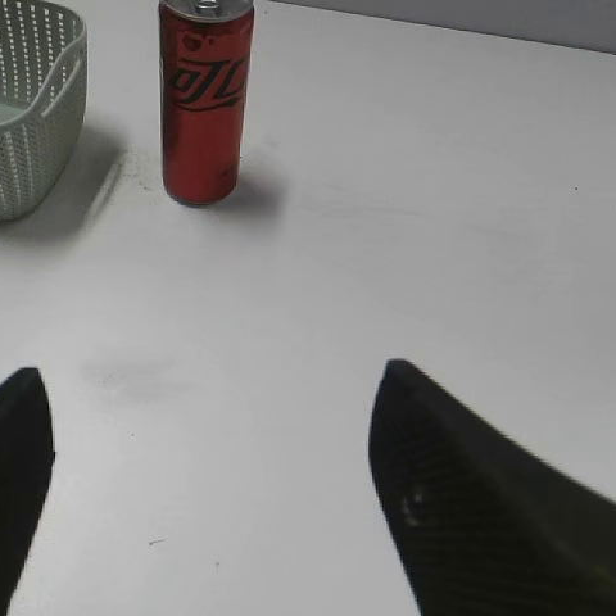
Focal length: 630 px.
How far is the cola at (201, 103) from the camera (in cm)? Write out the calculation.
True span: about 5.2 cm
Opposite edges: (161, 103), (244, 103)
Span in the image = 244 - 161 = 83 px
Distance = focal length * true span / span in the image = 630 * 5.2 / 83 = 39.5 cm
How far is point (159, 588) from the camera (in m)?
0.29
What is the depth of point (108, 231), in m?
0.42
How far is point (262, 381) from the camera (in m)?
0.36
